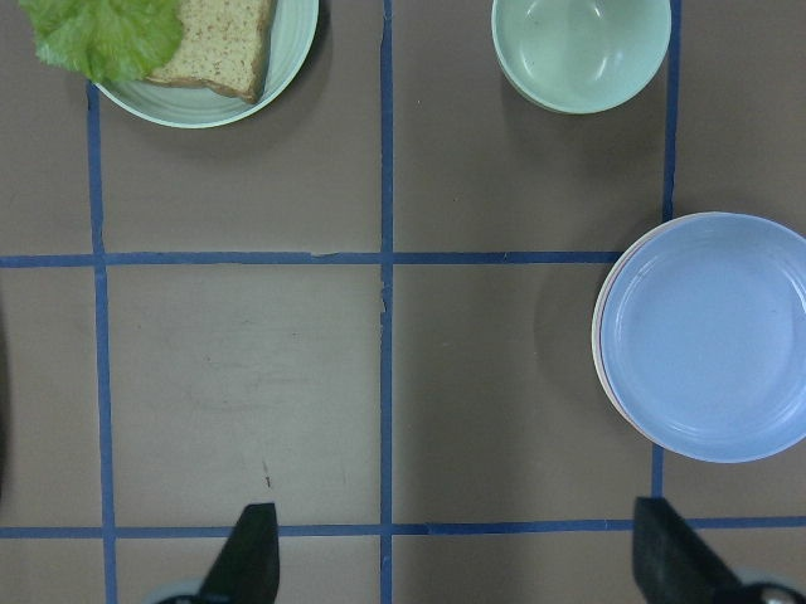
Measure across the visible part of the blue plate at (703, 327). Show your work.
Real size: about 20.5 cm
Edge pixels: (702, 214), (702, 458)
Size in the image = 458 - 214 = 244 px
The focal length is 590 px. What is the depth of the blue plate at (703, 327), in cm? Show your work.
Depth = focal length * real size / size in the image = 590 * 20.5 / 244 = 49.6 cm
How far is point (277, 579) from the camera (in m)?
0.135
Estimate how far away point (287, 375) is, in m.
0.512
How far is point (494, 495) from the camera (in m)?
0.528
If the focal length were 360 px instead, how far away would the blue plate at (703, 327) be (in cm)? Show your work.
Depth = focal length * real size / size in the image = 360 * 20.5 / 244 = 30.2 cm
